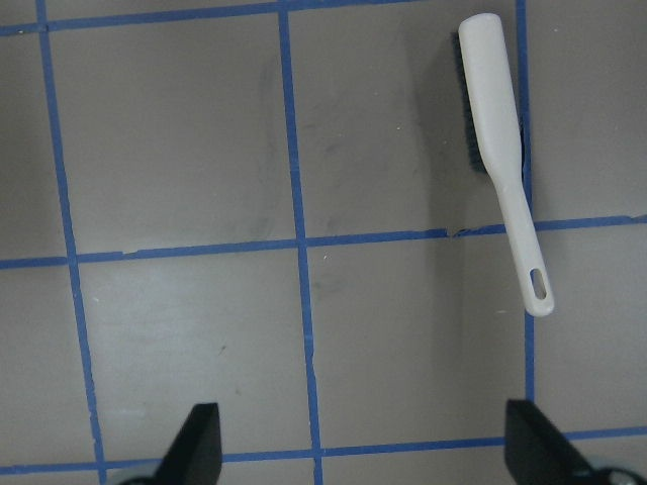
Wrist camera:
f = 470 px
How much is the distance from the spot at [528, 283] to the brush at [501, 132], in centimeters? 13.7cm.
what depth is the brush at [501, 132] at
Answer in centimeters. 42.3cm.
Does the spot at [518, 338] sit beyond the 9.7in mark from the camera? Yes.
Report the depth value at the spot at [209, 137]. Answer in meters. 0.478m.
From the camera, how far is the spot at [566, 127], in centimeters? 47.6cm.
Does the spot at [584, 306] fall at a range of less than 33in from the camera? Yes.
